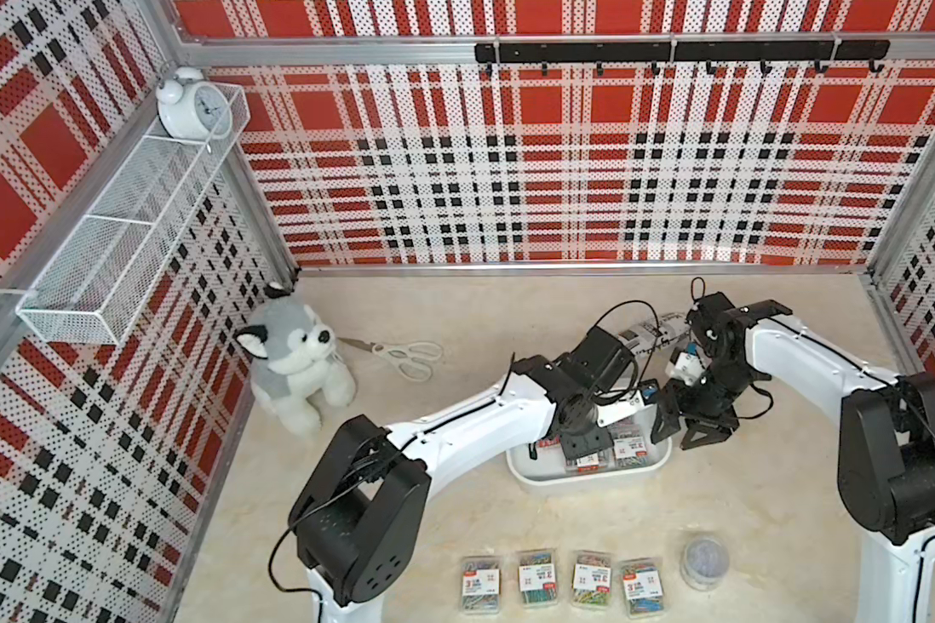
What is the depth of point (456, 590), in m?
0.84
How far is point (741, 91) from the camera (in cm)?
99.8
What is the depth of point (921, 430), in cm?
57.9
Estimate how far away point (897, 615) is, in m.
0.60
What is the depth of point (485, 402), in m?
0.60
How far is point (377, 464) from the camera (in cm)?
53.4
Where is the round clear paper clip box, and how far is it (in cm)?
(705, 557), 84.6 cm
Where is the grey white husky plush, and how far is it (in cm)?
(300, 374), 93.6 cm
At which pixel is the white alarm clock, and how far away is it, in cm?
(189, 106), 81.0 cm
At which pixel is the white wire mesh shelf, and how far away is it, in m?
(94, 286), 0.698 m
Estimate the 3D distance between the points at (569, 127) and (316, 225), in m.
0.53
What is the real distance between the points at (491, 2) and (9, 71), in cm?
56.2
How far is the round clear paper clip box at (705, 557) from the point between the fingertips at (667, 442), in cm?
16.9
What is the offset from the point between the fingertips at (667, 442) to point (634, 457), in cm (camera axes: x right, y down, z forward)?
-4.7, 2.4, 1.4
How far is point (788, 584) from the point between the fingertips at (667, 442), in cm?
25.0
